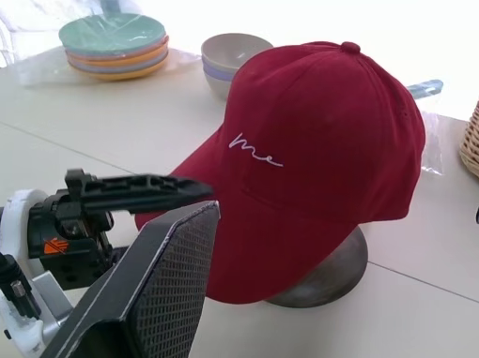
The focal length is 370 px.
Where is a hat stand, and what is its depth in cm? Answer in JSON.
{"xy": [311, 295], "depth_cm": 36.0}
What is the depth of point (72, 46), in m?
0.63
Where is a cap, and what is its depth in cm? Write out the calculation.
Position in the image: (313, 155)
Edges: (235, 76), (339, 244)
Span in the image = √((339 - 235)² + (244 - 76)²) = 198 px
True span ≈ 14.4 cm
Distance = focal length × true span / span in the image = 370 × 14.4 / 198 = 26.9 cm
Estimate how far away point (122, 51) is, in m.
0.64
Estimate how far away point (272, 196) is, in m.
0.25
